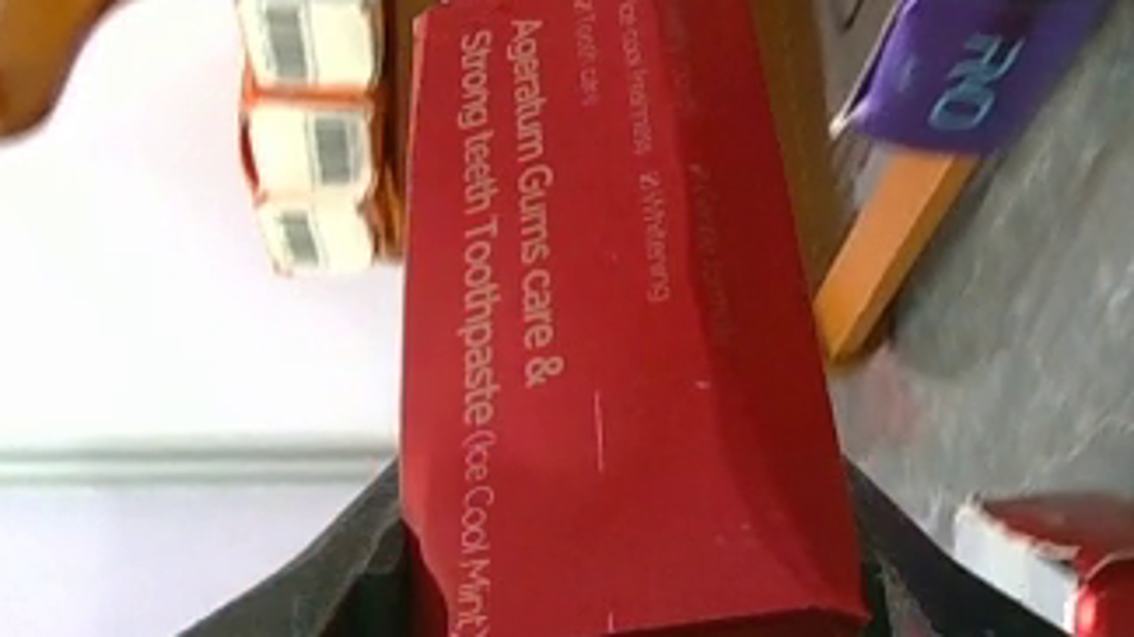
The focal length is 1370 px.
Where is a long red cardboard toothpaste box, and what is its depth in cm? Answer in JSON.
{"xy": [624, 474], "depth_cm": 11.1}
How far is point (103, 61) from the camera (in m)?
0.67
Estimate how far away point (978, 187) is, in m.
0.38
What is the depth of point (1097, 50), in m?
0.31
